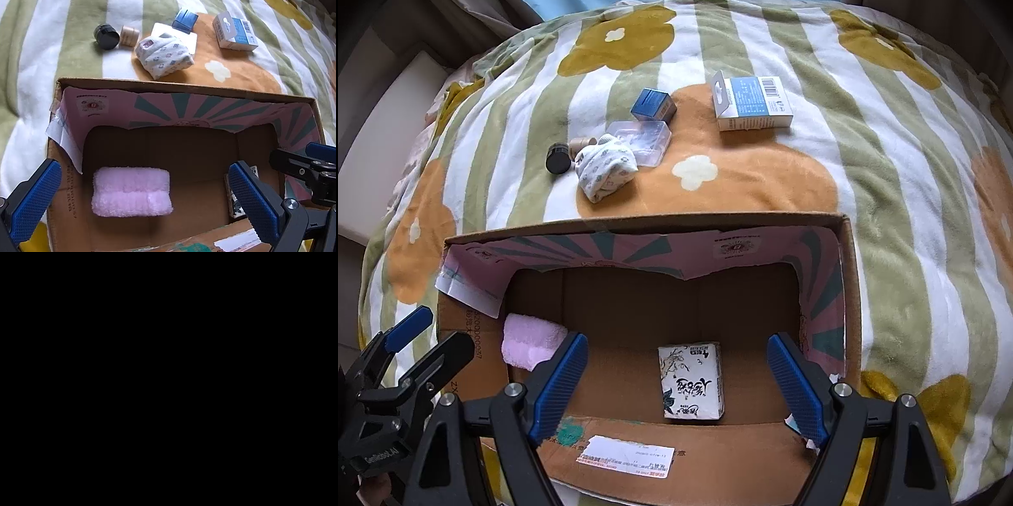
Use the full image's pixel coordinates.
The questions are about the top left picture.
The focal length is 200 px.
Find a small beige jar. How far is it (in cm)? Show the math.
Position in the image: (129, 35)
Endpoints: (128, 47), (130, 27)
Size in the image = √((130 − 128)² + (47 − 27)²) = 20 px
True size ≈ 3.3 cm
Distance = focal length × true size ÷ size in the image = 200 × 3.3 ÷ 20 = 33.0 cm
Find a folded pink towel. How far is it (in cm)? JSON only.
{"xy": [132, 191], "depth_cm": 18.4}
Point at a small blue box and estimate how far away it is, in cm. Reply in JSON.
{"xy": [185, 20], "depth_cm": 32.3}
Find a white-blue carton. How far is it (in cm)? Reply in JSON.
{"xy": [234, 33], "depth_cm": 32.3}
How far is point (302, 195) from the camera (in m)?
0.20
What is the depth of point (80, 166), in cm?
19.0
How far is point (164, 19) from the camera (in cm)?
35.3
